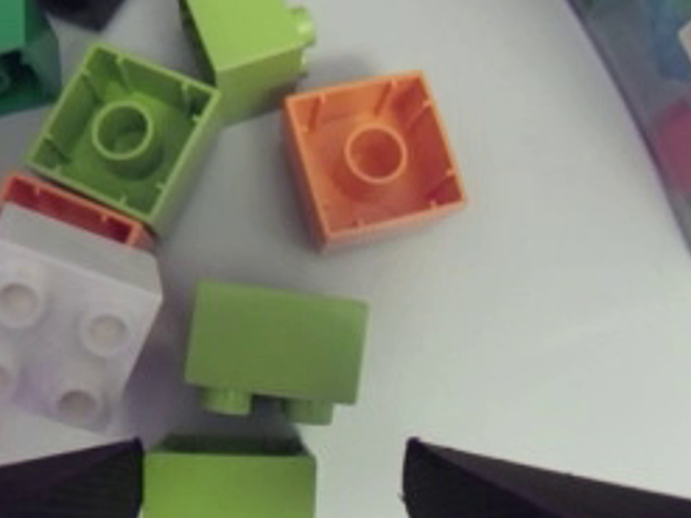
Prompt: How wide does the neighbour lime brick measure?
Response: 1.9 cm

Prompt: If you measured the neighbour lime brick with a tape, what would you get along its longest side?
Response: 3.1 cm

